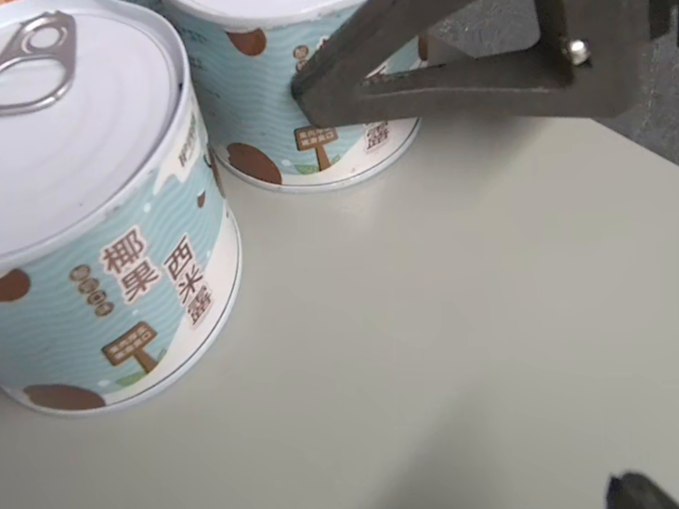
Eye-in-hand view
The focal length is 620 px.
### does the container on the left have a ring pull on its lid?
yes, a metal one

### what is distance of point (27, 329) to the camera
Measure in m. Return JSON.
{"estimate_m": 0.119}

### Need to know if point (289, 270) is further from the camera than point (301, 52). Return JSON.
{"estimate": true}

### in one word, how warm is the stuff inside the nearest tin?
unknown

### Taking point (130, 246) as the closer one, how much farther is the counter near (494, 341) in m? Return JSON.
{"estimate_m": 0.042}

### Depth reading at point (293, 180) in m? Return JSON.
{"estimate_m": 0.182}

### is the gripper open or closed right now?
it looks open, with its two fingers far apart.

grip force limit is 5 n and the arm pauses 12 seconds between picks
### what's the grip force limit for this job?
it's 5 n

